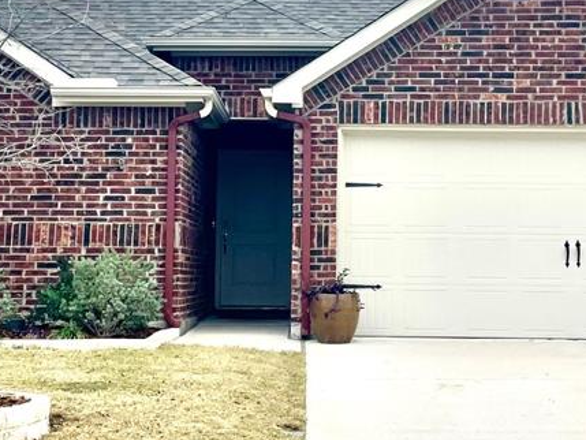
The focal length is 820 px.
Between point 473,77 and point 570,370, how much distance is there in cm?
371

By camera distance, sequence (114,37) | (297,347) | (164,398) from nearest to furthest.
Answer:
1. (164,398)
2. (297,347)
3. (114,37)

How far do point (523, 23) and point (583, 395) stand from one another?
192 inches

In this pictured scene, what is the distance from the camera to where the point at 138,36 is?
11.5 meters

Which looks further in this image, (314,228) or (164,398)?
(314,228)

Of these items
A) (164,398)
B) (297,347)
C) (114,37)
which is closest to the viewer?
(164,398)

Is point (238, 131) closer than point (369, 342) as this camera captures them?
No

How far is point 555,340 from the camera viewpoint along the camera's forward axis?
916 cm

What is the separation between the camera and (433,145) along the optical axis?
31.4ft

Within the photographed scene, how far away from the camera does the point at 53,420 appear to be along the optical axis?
196 inches

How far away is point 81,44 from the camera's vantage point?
32.9ft

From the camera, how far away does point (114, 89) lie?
9066mm

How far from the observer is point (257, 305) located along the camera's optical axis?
12475 millimetres

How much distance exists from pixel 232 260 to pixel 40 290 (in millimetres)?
3778

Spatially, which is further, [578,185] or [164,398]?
[578,185]

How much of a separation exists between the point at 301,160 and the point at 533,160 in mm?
2696

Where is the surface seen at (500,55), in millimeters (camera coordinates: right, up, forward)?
(2401, 1904, 9485)

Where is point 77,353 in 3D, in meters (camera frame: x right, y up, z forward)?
(-2.00, -1.24, 7.58)

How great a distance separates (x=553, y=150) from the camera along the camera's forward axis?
31.2 feet

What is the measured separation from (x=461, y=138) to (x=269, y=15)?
141 inches

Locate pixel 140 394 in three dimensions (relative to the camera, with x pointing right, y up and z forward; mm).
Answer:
(-1076, -1224, 5738)

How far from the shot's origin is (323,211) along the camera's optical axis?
930 centimetres

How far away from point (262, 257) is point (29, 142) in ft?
14.1
